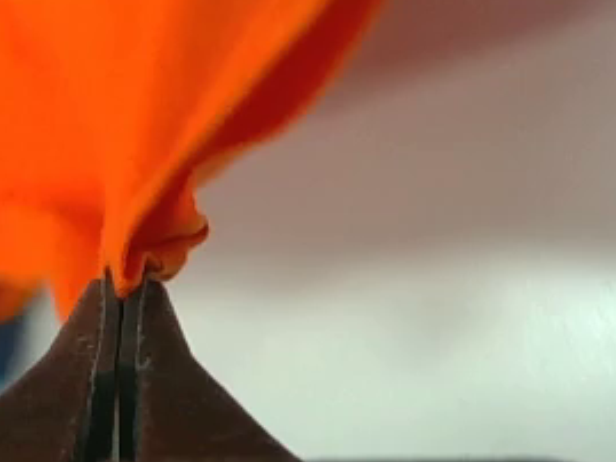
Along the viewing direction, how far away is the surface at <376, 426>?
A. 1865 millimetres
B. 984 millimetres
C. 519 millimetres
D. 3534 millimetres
C
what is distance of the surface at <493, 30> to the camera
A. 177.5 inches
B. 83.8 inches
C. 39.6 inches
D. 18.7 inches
D
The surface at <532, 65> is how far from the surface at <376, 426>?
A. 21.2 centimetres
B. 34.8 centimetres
A
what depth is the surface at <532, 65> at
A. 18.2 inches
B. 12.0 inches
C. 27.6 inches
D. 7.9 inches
A
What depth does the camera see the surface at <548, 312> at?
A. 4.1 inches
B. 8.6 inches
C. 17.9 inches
C
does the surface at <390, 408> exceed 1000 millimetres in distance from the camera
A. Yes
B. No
B
